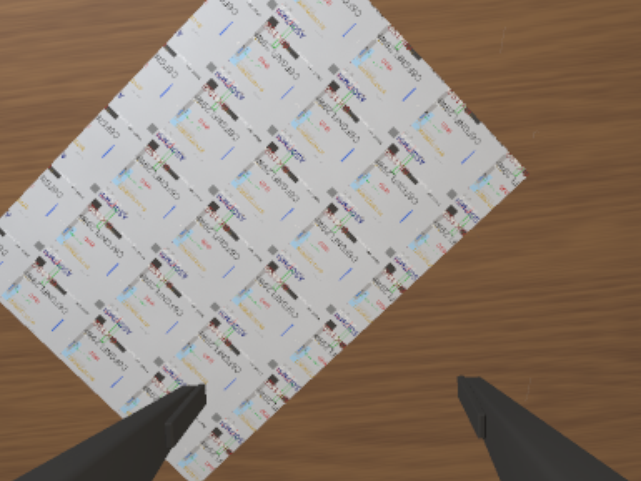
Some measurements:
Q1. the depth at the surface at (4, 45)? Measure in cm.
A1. ~26.3 centimetres

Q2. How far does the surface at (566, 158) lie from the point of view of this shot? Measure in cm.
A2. ~22.8 centimetres

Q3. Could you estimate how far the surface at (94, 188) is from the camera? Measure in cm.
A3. ~26.5 centimetres

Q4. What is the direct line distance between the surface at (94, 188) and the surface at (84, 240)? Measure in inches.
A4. ~1.3 inches

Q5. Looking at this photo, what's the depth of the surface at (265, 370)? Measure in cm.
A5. ~26.5 centimetres

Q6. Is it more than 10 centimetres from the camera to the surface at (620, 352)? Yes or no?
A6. yes

